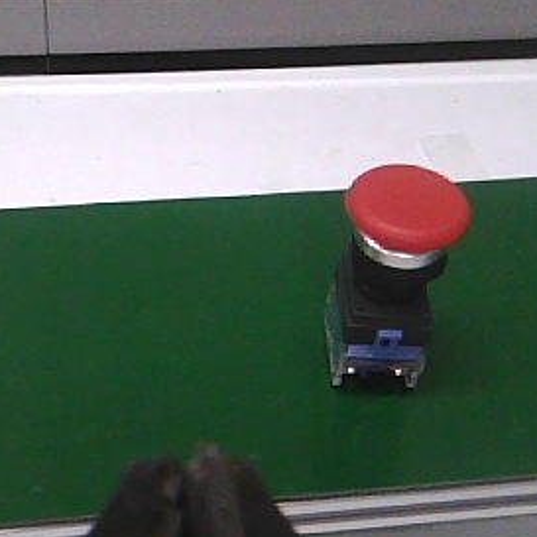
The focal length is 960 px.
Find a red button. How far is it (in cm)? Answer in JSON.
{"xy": [408, 207], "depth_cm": 29.6}
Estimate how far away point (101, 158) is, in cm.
53.4
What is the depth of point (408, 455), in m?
0.319
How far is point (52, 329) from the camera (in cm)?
35.6
